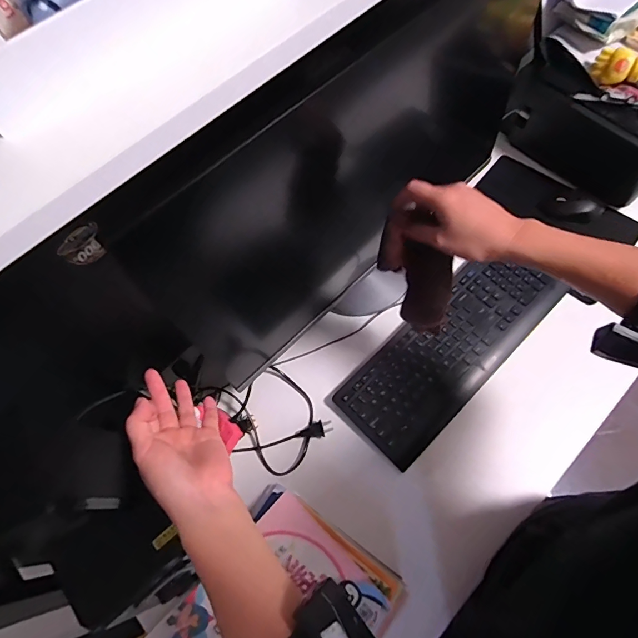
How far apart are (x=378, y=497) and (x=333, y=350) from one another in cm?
23.6

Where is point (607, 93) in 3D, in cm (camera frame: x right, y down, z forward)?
(47.2, -36.9, 68.6)

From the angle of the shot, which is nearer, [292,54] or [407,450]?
[292,54]

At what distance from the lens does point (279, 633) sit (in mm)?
297

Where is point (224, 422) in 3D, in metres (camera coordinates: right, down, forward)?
(-0.139, 0.153, 0.621)

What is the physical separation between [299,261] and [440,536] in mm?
481

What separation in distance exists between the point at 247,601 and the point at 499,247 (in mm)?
373

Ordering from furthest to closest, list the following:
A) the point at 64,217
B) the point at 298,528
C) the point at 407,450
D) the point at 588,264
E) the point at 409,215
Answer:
1. the point at 407,450
2. the point at 298,528
3. the point at 409,215
4. the point at 588,264
5. the point at 64,217

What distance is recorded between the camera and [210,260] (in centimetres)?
69.2

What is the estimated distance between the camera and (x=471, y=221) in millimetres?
416

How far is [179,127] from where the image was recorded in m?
0.218

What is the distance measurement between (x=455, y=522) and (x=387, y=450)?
0.135 m

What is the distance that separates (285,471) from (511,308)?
0.449 m

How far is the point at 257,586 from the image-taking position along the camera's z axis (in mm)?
312

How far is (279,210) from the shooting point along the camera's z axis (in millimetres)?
700

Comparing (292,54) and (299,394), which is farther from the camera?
(299,394)

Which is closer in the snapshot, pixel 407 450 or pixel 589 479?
pixel 407 450

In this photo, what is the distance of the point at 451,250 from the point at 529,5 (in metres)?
0.641

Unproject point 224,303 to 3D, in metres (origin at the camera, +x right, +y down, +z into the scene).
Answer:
(-0.160, -0.026, 0.710)

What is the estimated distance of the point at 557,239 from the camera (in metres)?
0.400

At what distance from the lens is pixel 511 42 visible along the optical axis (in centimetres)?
76.6

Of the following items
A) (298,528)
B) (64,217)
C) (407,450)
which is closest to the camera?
(64,217)

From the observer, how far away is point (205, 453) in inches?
14.52
